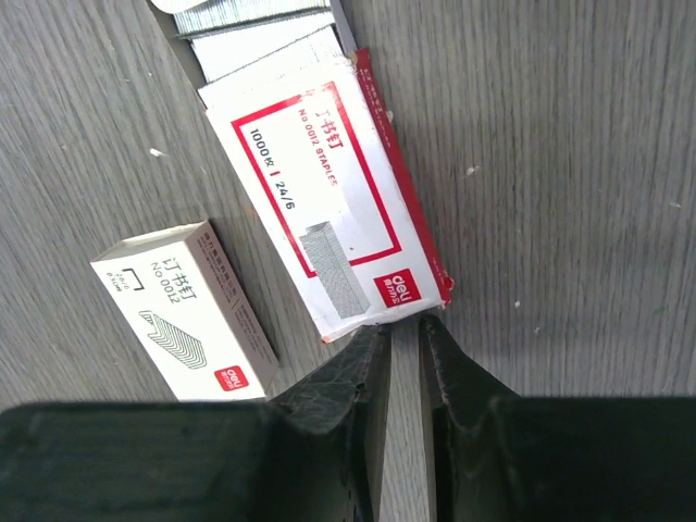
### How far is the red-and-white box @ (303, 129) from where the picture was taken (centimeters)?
10.7

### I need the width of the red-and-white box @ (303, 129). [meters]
0.038

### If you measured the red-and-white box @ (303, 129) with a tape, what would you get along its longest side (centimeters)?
6.5

